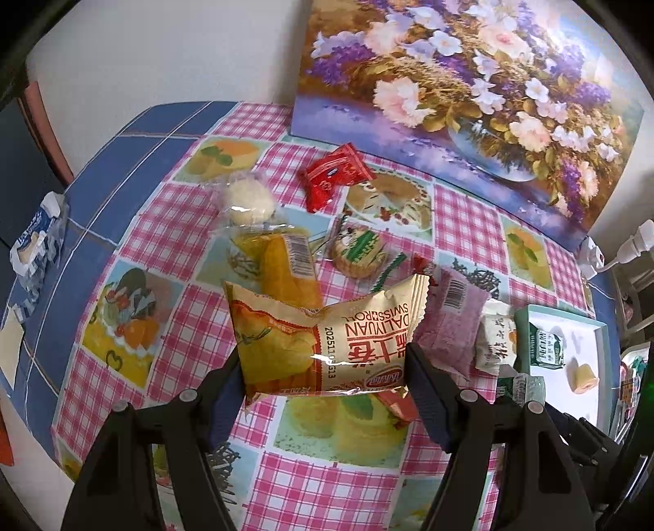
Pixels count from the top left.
Compare the depth of the round white cake at column 247, row 200 and the yellow swiss roll packet at column 327, row 339; which is closer to the camera? Answer in a sentence. Answer: I'd say the yellow swiss roll packet.
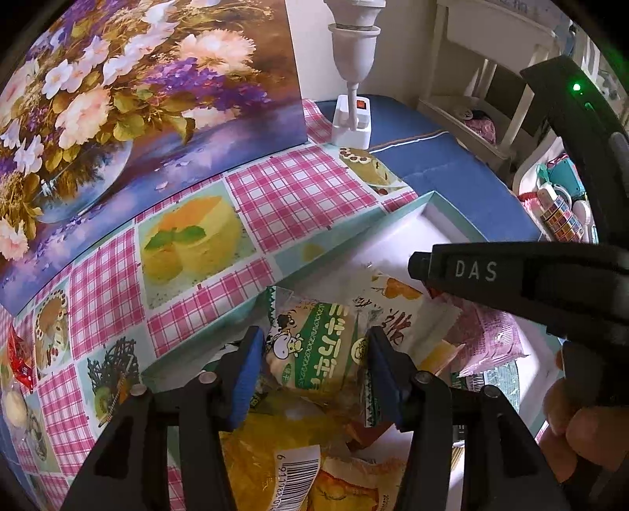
Compare the depth of the pink checked tablecloth at column 287, row 189 and the spot at pixel column 354, row 82; which is closer to the camera? Answer in a sentence. Answer: I'd say the spot at pixel column 354, row 82.
